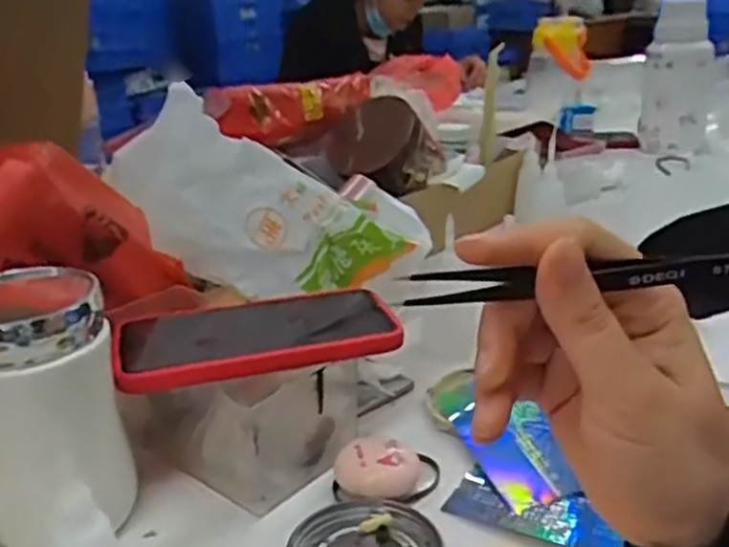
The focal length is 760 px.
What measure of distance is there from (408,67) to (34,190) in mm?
937

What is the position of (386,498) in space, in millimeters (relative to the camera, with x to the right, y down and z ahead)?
(12, 126, 425)

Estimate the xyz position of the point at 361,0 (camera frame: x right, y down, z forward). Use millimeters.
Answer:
(-8, -613, 1705)

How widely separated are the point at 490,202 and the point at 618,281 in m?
0.588

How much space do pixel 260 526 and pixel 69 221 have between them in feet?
0.711

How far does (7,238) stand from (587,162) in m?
0.765

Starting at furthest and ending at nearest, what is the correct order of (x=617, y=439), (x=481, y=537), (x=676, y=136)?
(x=676, y=136) → (x=481, y=537) → (x=617, y=439)

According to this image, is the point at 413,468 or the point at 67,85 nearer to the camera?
the point at 413,468

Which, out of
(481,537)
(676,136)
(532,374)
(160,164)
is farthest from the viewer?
(676,136)

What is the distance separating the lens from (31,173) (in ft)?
1.462

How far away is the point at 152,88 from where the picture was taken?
2.644 m

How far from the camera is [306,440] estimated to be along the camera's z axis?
451 millimetres

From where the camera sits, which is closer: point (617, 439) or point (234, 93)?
point (617, 439)

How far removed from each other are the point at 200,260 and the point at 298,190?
9.0 cm

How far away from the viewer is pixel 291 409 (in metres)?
0.445

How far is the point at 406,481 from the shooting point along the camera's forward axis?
43.0 centimetres

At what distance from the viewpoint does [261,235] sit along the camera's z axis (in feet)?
1.836

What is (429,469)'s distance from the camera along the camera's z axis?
1.507 feet

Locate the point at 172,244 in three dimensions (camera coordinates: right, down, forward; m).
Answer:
(-0.141, -0.021, 0.558)

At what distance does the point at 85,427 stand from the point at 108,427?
15mm

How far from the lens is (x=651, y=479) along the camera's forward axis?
0.245 metres

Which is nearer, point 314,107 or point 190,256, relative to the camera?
point 190,256

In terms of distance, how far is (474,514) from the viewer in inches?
16.49
